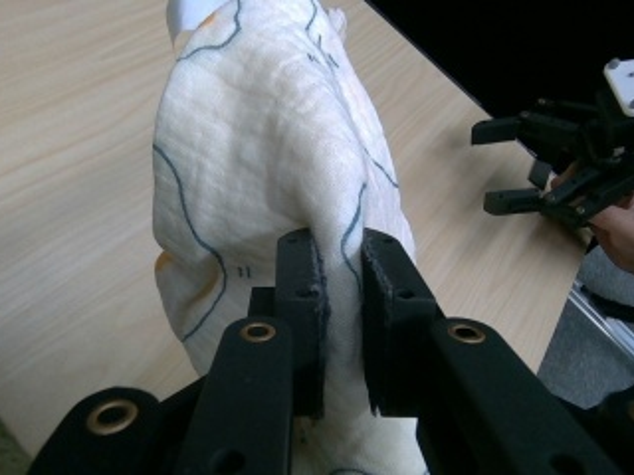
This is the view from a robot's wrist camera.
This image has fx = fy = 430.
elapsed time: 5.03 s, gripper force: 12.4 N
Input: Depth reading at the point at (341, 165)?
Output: The camera is 3.7 inches from the point at (341, 165).
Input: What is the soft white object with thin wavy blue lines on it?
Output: A piece of cloth
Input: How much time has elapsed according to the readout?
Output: 5.03 s
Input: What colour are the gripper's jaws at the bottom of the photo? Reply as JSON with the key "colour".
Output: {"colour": "black"}
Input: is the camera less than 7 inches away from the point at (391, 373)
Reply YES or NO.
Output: YES
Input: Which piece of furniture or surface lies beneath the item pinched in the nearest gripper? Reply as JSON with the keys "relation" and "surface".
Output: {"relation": "under", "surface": "wooden table"}
